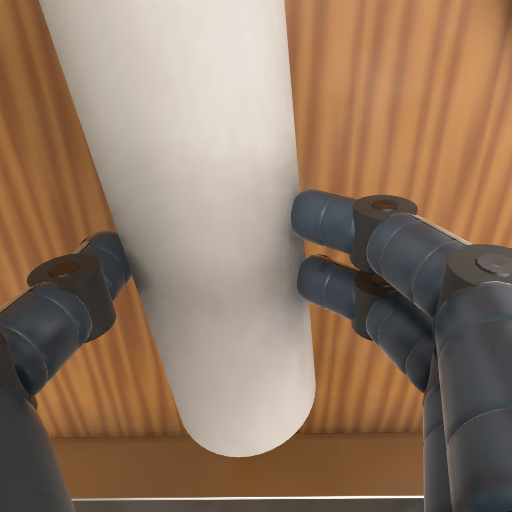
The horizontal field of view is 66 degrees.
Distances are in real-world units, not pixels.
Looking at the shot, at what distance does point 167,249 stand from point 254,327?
0.035 m

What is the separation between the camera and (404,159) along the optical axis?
0.657ft

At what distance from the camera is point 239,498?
0.886 feet

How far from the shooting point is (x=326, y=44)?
0.576 feet

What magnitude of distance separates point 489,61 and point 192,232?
0.165 meters

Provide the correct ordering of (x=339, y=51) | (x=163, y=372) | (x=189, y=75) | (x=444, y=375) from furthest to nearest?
(x=163, y=372) → (x=339, y=51) → (x=189, y=75) → (x=444, y=375)

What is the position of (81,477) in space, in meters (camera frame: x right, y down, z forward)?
(-0.127, 0.162, 0.289)

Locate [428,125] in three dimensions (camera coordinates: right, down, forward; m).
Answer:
(0.084, -0.063, 0.192)

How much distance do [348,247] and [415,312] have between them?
2.3cm

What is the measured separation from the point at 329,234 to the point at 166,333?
0.058 metres

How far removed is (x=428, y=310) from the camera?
83mm

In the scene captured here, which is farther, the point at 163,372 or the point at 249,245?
the point at 163,372

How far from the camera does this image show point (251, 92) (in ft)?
0.298

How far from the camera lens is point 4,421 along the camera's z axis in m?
0.064

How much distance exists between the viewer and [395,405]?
29.2cm

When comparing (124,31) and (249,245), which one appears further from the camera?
(249,245)

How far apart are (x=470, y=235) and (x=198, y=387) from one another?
175 mm

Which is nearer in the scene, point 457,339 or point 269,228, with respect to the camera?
point 457,339

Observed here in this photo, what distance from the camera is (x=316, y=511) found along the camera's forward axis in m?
0.275

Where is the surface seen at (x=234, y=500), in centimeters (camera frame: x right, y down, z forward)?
(-1.5, 16.7, 27.0)

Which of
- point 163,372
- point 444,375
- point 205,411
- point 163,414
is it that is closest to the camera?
point 444,375

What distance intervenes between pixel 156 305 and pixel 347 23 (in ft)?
0.474

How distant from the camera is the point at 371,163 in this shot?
0.202 m
